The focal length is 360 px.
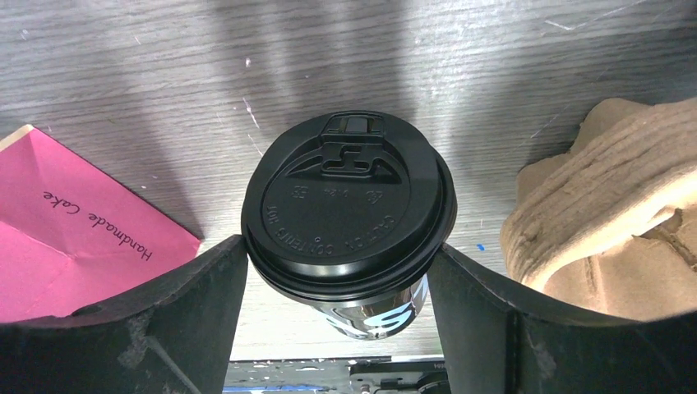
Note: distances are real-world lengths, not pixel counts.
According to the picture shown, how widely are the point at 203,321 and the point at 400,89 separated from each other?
126 mm

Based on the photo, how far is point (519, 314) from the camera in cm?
7.1

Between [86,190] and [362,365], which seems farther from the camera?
[362,365]

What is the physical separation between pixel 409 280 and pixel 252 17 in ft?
0.40

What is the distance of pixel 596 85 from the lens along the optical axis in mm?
160

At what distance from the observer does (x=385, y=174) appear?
0.454ft

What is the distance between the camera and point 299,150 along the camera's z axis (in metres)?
0.15

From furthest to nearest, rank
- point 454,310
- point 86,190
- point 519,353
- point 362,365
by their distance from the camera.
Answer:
point 362,365 > point 86,190 > point 454,310 > point 519,353

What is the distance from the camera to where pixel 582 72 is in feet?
0.51

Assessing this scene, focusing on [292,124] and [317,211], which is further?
[292,124]

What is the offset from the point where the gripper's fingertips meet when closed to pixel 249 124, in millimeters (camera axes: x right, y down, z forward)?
(-44, -57, 28)

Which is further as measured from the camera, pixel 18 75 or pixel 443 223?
pixel 18 75

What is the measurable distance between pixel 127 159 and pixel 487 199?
0.20 metres

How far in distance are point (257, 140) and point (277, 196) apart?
5.8cm

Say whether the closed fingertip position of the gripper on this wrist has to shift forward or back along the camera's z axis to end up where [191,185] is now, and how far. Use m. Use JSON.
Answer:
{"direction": "forward", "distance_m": 0.056}

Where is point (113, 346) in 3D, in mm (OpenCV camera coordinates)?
(-40, 25, 60)

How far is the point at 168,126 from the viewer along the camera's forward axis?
179 mm

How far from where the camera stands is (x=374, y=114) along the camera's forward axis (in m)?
0.16

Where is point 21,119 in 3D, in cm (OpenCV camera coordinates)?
(-16.3, -4.1, 17.7)

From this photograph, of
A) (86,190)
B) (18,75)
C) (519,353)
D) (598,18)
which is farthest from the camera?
(86,190)

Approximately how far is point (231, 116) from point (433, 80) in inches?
3.86

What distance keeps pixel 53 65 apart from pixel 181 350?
0.501 ft

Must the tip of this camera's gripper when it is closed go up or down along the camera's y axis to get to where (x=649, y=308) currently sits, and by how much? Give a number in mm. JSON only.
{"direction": "down", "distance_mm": 34}

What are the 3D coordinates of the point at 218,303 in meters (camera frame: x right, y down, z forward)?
(-0.039, 0.032, 0.110)

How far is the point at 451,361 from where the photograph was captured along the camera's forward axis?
0.375ft

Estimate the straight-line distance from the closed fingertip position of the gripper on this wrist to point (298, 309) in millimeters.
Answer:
161

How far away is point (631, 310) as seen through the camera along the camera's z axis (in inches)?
6.85
